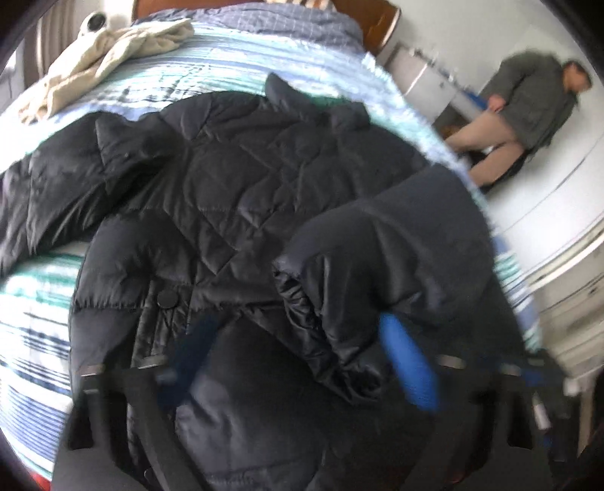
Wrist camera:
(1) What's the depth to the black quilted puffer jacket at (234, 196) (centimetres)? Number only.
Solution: 20.8
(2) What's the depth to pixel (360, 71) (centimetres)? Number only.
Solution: 80.4
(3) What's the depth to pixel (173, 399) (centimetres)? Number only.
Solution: 5.9
